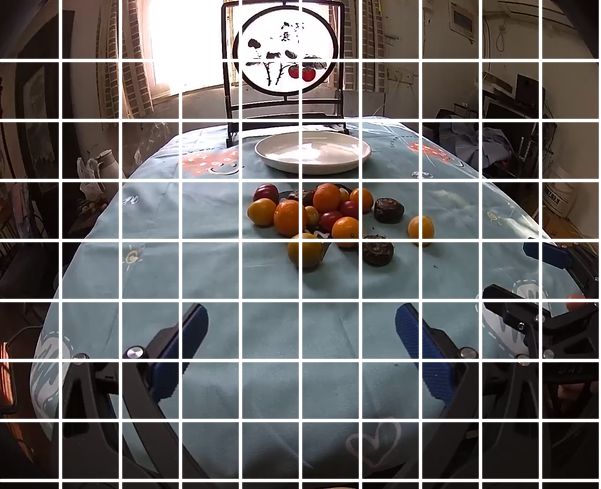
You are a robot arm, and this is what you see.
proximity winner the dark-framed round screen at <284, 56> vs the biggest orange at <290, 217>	The biggest orange.
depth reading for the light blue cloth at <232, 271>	25 centimeters.
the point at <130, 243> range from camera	28 centimeters.
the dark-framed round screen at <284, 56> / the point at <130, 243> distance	61 centimeters.
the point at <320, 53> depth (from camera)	50 centimeters.
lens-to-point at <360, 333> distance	19 centimeters.
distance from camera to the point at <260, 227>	31 centimeters.
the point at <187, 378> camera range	15 centimeters.
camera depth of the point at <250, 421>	13 centimeters.
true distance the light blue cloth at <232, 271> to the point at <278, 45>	63 centimeters.
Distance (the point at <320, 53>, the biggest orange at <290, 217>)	55 centimeters.
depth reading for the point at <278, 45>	49 centimeters.
